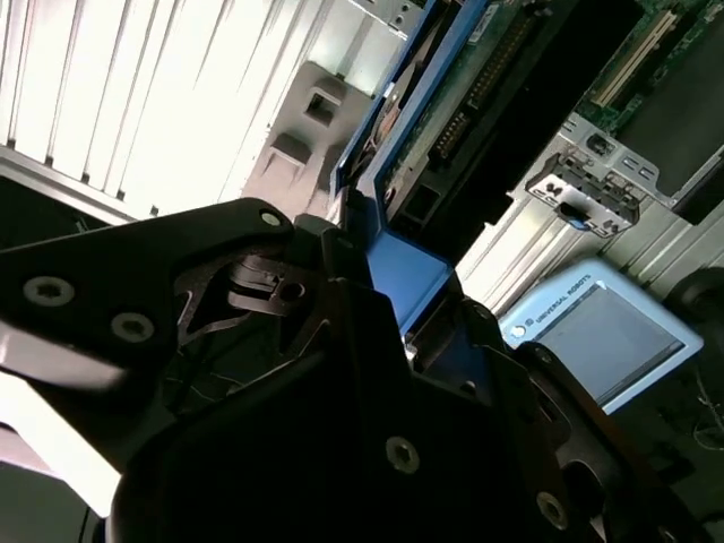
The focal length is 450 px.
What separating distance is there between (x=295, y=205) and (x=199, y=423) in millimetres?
437

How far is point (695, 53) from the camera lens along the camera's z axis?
1.273ft

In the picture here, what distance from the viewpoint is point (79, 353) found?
0.061 metres

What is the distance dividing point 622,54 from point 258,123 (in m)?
0.349

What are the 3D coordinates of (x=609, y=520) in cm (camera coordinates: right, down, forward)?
(5.2, 5.3, 9.3)

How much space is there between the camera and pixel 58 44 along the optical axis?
0.422 m

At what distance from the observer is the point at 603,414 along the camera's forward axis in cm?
11.0

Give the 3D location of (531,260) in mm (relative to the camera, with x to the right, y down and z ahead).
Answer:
(202, -10, 528)

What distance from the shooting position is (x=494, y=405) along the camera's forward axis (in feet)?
0.297

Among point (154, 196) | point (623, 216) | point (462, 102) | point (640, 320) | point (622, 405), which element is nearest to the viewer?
point (462, 102)

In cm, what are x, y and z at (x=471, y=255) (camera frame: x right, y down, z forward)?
(13.0, -1.7, 52.6)

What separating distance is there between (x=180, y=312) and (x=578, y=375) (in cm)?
59.3

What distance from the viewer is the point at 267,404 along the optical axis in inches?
2.81

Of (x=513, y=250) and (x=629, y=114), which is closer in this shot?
(x=629, y=114)

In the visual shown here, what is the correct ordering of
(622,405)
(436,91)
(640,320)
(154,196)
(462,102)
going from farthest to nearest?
(622,405) > (640,320) > (154,196) > (436,91) > (462,102)

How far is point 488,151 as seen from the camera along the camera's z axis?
12.5 centimetres

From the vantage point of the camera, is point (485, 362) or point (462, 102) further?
point (462, 102)

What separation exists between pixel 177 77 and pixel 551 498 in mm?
475

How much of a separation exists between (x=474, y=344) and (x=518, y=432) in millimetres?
32

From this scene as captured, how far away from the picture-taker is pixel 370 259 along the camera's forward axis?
13.0 centimetres

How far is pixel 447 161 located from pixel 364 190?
0.137ft

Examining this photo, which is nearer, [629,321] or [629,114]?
[629,114]

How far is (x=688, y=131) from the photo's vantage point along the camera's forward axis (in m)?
0.335
